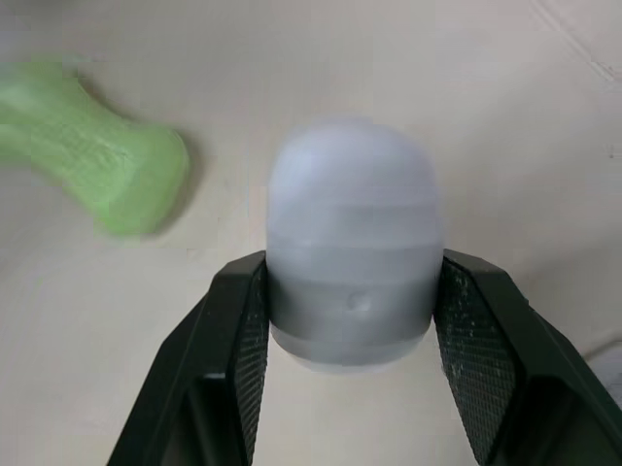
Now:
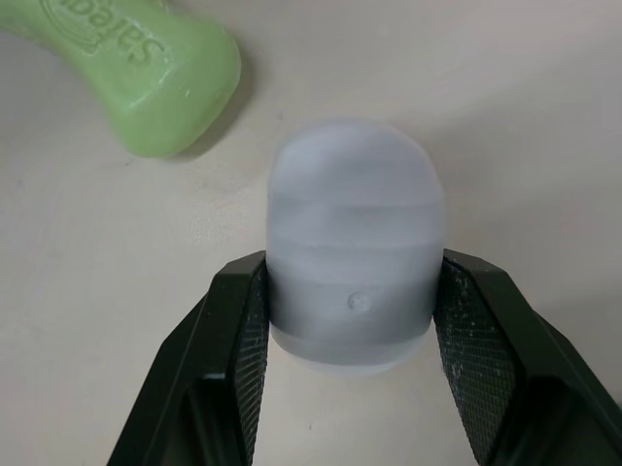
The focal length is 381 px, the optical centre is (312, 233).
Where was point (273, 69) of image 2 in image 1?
[214, 151]
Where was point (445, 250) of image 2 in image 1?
on the gripper
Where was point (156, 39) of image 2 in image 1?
[120, 149]
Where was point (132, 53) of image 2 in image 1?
[102, 163]
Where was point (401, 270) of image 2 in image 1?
moved
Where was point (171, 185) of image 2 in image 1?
[151, 259]
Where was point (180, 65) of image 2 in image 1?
[140, 164]
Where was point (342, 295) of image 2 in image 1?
moved
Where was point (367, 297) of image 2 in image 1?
moved
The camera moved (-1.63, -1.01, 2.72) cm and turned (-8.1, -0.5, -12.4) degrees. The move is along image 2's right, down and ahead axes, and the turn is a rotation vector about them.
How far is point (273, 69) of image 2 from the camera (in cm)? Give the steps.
Same point in image 1: (214, 151)
Lens distortion: small
Without the rotation = (214, 151) rotated by (8.1, 0.5, 12.4) degrees = (240, 73)
Parallax in x = 240 − 273 = -33 px
Pixels from centre = 240 − 312 = -72 px
Depth = (focal length × move right − pixels from centre × move ahead) / parallax = (381 × (-1.63) − (-72) × 2.72) / (-33) = (-621.03 − (-195.84)) / (-33) = -425.19 / (-33) = 12.9 cm
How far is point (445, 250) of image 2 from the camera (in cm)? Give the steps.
Same point in image 1: it moves with the camera, so can't triangulate
Estimated depth ≈ 9.2 cm
